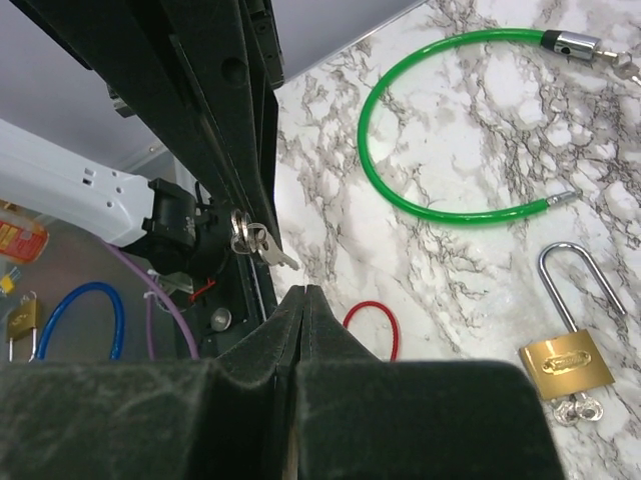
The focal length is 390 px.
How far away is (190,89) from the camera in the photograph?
127 mm

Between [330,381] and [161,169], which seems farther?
[161,169]

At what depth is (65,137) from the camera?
2.108 ft

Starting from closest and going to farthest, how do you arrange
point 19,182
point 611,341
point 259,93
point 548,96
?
point 259,93, point 19,182, point 611,341, point 548,96

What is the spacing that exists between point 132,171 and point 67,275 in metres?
0.21

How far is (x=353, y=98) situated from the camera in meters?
0.55

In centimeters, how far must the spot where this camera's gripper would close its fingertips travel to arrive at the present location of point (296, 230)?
35.7

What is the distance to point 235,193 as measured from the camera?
0.15 metres

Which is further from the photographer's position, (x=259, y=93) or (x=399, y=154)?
(x=399, y=154)

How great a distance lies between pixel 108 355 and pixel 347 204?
397mm

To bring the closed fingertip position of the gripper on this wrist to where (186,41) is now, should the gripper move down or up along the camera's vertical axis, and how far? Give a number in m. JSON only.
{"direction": "up", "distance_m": 0.078}

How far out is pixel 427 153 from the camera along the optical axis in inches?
18.40

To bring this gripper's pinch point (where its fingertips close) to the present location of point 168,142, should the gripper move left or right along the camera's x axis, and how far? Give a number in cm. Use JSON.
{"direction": "left", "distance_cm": 4.7}

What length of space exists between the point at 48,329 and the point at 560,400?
69.7 centimetres

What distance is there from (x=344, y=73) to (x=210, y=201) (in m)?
0.27

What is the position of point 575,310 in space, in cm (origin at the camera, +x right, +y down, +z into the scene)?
(22.6, 6.1, 34.8)

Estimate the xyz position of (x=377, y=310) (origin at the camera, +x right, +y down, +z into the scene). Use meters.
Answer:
(0.058, 0.073, 0.422)

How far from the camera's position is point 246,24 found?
13.4 cm

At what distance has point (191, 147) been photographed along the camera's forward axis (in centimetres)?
13.6

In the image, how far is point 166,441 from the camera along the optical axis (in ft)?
0.10

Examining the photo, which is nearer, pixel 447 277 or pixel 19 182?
pixel 19 182

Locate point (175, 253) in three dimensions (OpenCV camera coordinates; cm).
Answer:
(-16.2, 1.3, 43.1)

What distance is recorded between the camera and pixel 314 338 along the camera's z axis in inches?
3.59

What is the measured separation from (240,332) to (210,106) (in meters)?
0.39

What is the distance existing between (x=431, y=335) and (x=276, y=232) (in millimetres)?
273

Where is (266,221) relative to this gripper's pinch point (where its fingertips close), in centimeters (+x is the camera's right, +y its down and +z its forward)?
(-1.7, -2.8, 1.0)

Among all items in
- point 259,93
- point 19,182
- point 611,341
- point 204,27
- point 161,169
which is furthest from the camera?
point 161,169
